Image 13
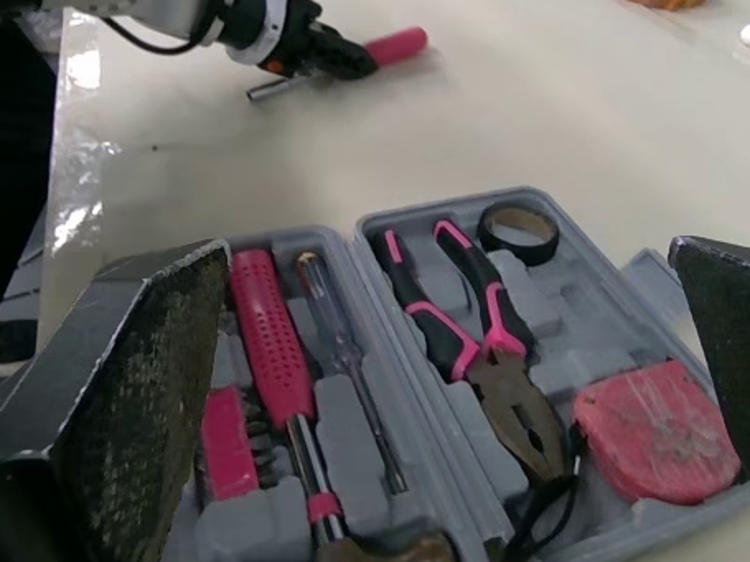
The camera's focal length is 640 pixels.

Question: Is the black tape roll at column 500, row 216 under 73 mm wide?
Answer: Yes.

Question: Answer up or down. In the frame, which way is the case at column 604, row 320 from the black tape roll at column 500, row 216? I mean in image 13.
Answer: Down.

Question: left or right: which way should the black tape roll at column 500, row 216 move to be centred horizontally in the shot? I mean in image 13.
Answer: Left.

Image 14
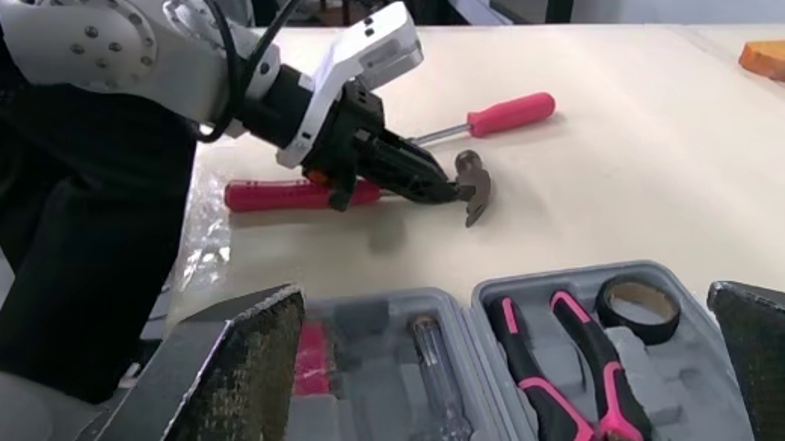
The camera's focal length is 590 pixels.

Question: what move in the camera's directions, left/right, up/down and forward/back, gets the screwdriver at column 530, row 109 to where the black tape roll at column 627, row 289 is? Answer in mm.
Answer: Right by 27 mm, down by 144 mm, back by 178 mm.

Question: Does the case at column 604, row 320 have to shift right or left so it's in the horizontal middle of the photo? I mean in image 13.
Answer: Left.

